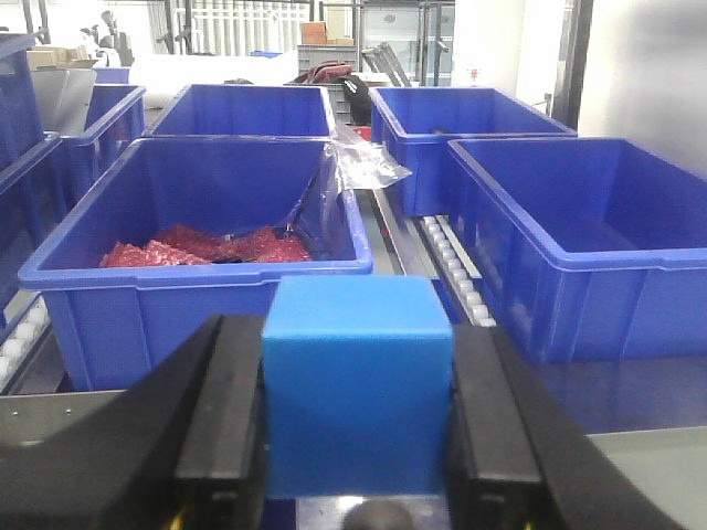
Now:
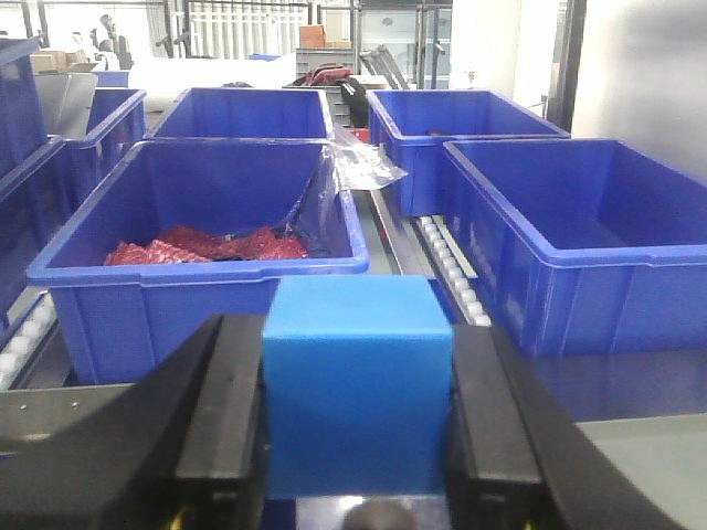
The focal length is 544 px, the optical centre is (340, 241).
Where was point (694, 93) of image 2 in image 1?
[704, 91]
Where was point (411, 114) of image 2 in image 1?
[414, 112]
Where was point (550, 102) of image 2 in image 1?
[556, 100]
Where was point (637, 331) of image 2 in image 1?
[649, 337]
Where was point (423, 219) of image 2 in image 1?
[427, 219]
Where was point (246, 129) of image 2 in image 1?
[247, 127]
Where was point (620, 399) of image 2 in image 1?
[632, 407]
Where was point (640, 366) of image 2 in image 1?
[651, 373]
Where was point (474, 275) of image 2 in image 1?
[479, 276]
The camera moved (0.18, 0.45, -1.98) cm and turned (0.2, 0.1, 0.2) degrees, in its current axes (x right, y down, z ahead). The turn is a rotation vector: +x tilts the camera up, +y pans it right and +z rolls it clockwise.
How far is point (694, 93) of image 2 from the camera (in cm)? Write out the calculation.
In image 1: (704, 91)
Lens distortion: small
Without the rotation = (704, 91) rotated by (-0.2, -0.1, -0.2) degrees = (702, 92)
Disparity in x = 702 - 694 = 8 px, too small to triangulate
Depth ≈ 95.5 cm
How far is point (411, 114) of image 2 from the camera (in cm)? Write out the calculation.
In image 1: (414, 112)
Lens distortion: small
Without the rotation = (414, 112) rotated by (-0.2, -0.1, -0.2) degrees = (413, 114)
Disparity in x = 413 - 411 = 2 px, too small to triangulate
Depth ≈ 133.2 cm
